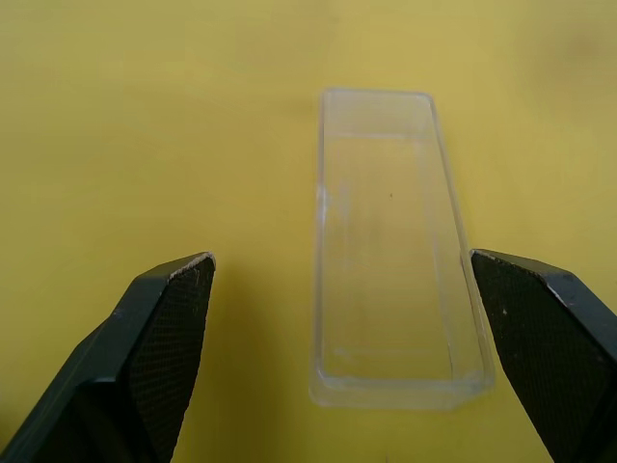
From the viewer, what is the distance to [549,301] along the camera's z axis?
2.70 inches

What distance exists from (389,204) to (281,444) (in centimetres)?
7.7

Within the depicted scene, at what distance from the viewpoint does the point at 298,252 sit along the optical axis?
0.379ft

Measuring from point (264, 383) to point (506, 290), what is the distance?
0.198 feet

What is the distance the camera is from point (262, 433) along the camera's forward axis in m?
0.086

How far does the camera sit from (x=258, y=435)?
86 millimetres

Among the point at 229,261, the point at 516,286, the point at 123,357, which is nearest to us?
the point at 123,357

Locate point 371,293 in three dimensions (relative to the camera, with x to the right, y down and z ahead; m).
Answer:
(0.019, 0.018, 0.108)

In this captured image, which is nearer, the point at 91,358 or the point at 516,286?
the point at 91,358

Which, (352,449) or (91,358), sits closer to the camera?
(91,358)

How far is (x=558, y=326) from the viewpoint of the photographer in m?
0.067

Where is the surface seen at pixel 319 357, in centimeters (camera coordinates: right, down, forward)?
(0.3, 3.2, 9.6)

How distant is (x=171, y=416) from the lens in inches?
2.79

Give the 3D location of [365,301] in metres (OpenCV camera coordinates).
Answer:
(0.017, 0.020, 0.106)

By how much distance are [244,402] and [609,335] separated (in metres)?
0.074

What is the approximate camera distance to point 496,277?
0.290 ft

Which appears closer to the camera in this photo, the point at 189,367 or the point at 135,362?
the point at 135,362

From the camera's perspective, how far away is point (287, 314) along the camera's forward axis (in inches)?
4.08

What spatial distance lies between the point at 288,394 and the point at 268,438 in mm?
11

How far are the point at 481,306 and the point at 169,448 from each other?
86mm

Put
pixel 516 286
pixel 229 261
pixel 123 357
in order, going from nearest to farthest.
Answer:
pixel 123 357, pixel 516 286, pixel 229 261

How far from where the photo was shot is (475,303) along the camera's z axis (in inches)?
4.22
